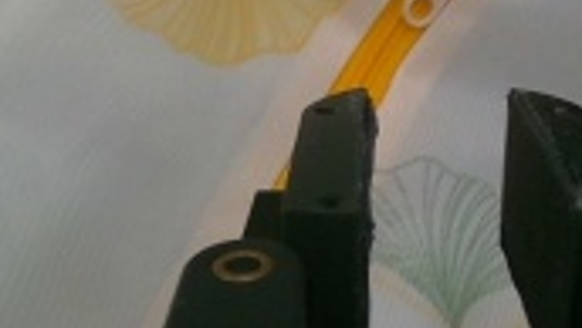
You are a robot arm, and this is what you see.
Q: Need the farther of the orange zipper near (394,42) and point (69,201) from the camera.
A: orange zipper near (394,42)
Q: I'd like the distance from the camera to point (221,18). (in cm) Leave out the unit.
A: 16.7
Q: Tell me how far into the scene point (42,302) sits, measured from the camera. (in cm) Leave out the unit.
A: 13.7
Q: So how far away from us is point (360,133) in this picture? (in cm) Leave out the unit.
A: 9.5
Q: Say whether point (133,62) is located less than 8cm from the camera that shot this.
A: No
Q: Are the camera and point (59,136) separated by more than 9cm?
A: Yes
